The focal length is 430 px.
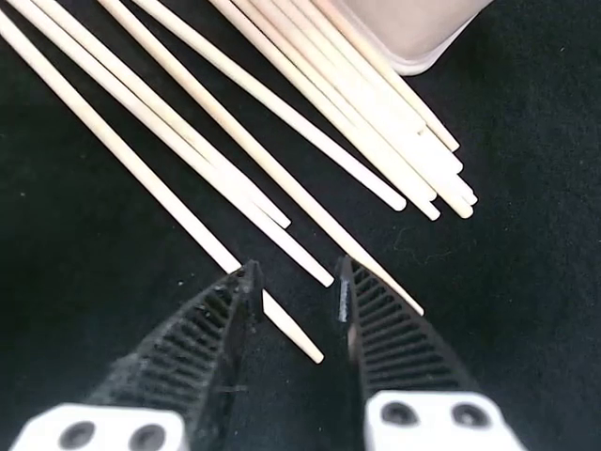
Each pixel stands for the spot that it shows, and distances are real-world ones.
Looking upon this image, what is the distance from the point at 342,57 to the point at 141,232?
0.345 feet

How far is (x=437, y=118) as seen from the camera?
182 millimetres

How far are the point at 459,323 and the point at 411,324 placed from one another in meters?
0.09

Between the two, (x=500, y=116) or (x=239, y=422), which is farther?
(x=500, y=116)

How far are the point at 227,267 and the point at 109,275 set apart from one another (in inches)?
1.62

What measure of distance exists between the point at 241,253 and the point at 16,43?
11.0cm

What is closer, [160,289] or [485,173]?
[160,289]

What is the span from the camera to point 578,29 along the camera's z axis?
20.7cm

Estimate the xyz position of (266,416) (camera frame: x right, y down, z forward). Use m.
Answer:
(-0.011, 0.072, 0.156)

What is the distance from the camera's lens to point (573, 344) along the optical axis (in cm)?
18.6

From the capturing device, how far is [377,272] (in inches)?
6.70

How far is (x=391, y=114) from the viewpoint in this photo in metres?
0.18

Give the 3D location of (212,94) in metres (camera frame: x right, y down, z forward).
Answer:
(-0.032, -0.048, 0.166)

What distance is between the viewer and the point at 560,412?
181 mm

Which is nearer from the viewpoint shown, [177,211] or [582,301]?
[177,211]

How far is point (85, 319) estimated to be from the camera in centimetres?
14.8

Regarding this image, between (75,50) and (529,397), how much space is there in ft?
0.74

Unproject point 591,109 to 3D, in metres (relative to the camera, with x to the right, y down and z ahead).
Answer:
(0.141, -0.052, 0.203)

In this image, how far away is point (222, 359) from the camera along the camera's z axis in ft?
0.31

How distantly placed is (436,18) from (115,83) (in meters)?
0.12

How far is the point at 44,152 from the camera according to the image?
151mm
